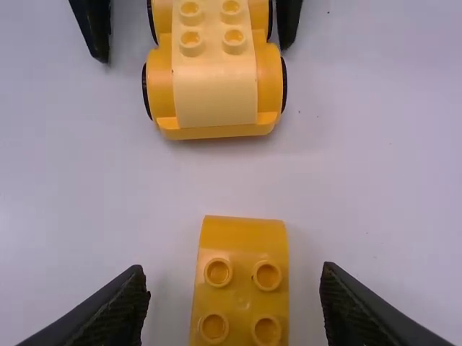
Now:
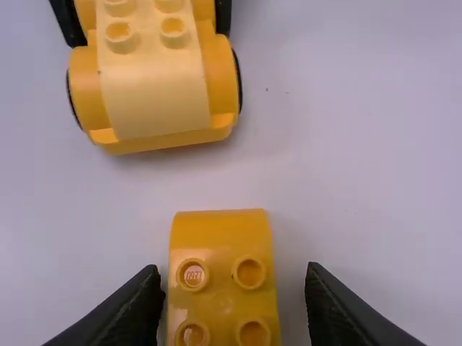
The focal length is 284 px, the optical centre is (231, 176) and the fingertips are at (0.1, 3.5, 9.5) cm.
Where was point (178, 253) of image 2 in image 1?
[206, 252]
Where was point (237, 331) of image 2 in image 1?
[252, 325]
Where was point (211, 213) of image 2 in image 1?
[236, 220]
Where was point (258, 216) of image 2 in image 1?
[278, 227]
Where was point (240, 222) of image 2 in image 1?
[262, 230]
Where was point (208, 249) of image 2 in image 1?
[233, 251]
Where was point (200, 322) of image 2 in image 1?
[221, 315]
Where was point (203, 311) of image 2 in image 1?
[224, 306]
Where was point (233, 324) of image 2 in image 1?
[249, 319]
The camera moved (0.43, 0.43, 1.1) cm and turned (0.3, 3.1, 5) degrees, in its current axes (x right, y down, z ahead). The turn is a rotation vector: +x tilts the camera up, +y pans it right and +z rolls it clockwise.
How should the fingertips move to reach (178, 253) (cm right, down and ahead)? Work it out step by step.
In image 1: (206, 252)
Lens distortion: small
Corrected for the turn = (206, 252) rotated by (-0.3, -3.1, -5) degrees = (197, 257)
Disparity in x = 197 - 178 = 19 px
Pixels from centre = 197 - 231 = -34 px
Depth = (focal length · move right - pixels from centre · move ahead) / disparity = (284 · 0.43 - (-34) · 1.1) / 19 = (122.12 - (-37.4)) / 19 = 159.52 / 19 = 8.4 cm
Right of the camera = (x - centre x) · depth / focal length = (178 - 231) · 8.4 / 284 = -1.6 cm
Down from the camera = (y - centre y) · depth / focal length = (253 - 176) · 8.4 / 284 = 2.3 cm
From the fingertips = (right, down, depth) - fingertips = (-1.6, 2.3, 8.4) - (0.1, 3.5, 9.5) = (-1.7, -1.2, -1.1) cm
Between the fingers? maybe
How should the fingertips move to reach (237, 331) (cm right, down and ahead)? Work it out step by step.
In image 1: (252, 325)
Lens distortion: small
Corrected for the turn = (252, 325) rotated by (-0.3, -3.1, -5) degrees = (250, 325)
Disparity in x = 250 - 237 = 13 px
Pixels from centre = 250 - 231 = 19 px
Depth = (focal length · move right - pixels from centre · move ahead) / disparity = (284 · 0.43 - 19 · 1.1) / 13 = (122.12 - 20.9) / 13 = 101.22 / 13 = 7.8 cm
Right of the camera = (x - centre x) · depth / focal length = (237 - 231) · 7.8 / 284 = 0.2 cm
Down from the camera = (y - centre y) · depth / focal length = (331 - 176) · 7.8 / 284 = 4.3 cm
From the fingertips = (right, down, depth) - fingertips = (0.2, 4.3, 7.8) - (0.1, 3.5, 9.5) = (0.1, 0.8, -1.7) cm
Between the fingers? yes
